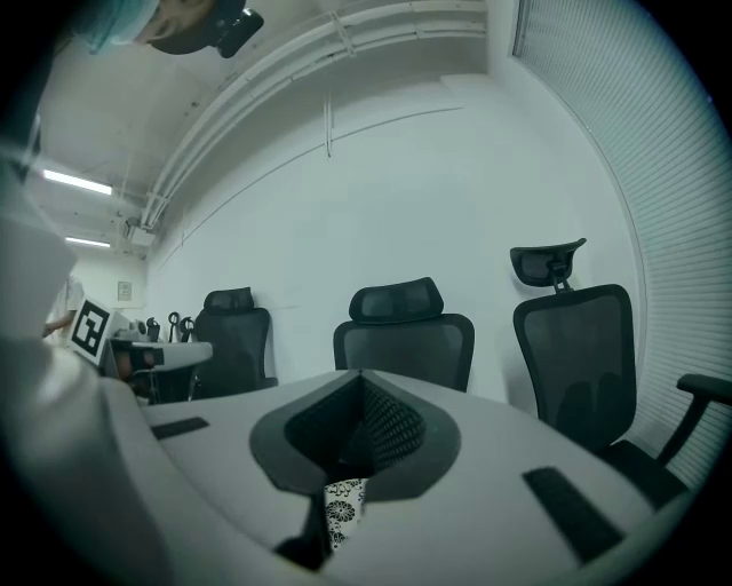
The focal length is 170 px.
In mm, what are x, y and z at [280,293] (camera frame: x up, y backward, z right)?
(-21, -979, -509)

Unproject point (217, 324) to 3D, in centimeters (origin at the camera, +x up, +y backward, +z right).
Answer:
(-22.2, -90.5, -95.1)

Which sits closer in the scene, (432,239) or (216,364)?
(432,239)

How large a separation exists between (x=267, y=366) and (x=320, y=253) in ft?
2.699

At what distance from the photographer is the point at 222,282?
3.941ft

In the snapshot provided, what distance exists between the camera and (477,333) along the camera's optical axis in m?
0.648

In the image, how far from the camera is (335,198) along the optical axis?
0.891m

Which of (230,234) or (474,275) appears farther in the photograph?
(230,234)

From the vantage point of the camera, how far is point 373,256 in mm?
808

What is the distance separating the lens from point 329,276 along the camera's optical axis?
0.876 metres

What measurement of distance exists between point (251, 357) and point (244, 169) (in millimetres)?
1654

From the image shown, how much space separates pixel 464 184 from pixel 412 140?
0.404m

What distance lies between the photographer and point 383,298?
2.211 ft

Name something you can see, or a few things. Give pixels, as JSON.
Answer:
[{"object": "cushion", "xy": [340, 514]}]

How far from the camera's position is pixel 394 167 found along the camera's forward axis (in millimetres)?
792

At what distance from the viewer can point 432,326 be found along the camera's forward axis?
0.551 m

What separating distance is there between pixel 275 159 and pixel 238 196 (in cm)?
46.8
